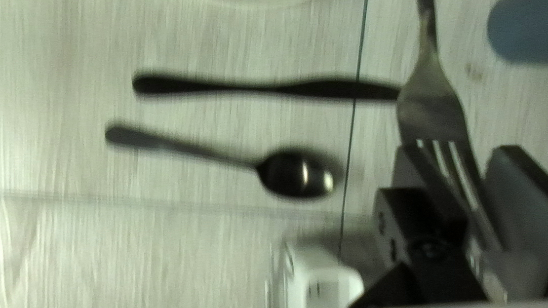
How far does the point at x=58, y=112 lie from the point of view of this shot? No need to be exact. Answer: Along the camera's viewing axis, the point at x=58, y=112 is 43cm out.
What is the true 3D distance from the point at x=417, y=161 to the point at x=58, y=112? No need to be exact. Answer: From the point at x=417, y=161 to the point at x=58, y=112 it is 36cm.
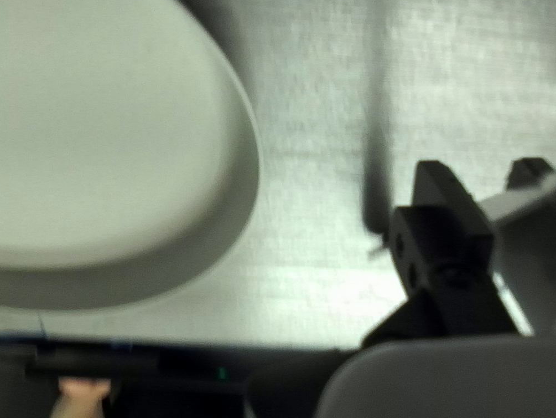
How far does the point at x=71, y=132 lie from the point of view of this shot? No need to be exact. Answer: Along the camera's viewing axis, the point at x=71, y=132 is 28cm out.
What is the true 3D distance from the point at x=71, y=132 to the point at x=41, y=55? No need to be exact. Answer: From the point at x=71, y=132 to the point at x=41, y=55 it is 4cm.
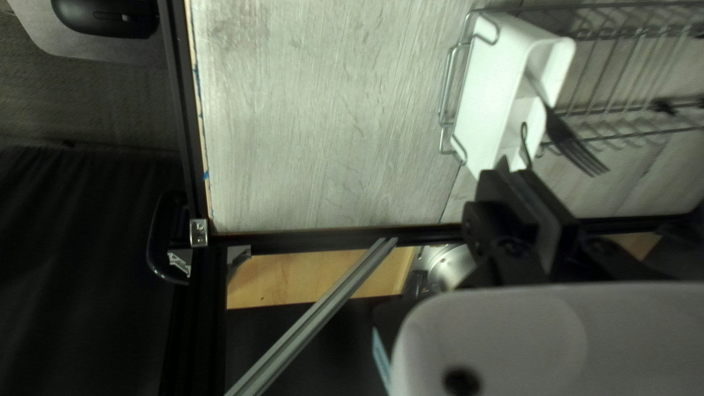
How far does the point at x=44, y=360 lie from the point of view of this shot? No need to be exact. Answer: Along the camera's viewing axis, the point at x=44, y=360 is 75cm out.
What is the true 3D distance from the point at x=16, y=108 to the point at x=212, y=323? No need to be exact. Answer: From the point at x=16, y=108 to the point at x=212, y=323 it is 127cm.
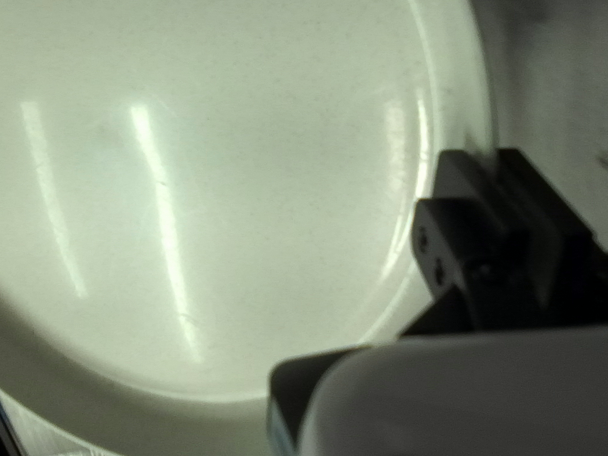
How far does the point at x=429, y=386 lie from the point of view of this shot? No need to be exact. Answer: Along the camera's viewing axis, the point at x=429, y=386 is 8cm out.
What is the true 3D distance from the point at x=174, y=399 to the point at x=284, y=296? No need to be exact. Answer: From the point at x=174, y=399 to the point at x=284, y=296 it is 7cm.
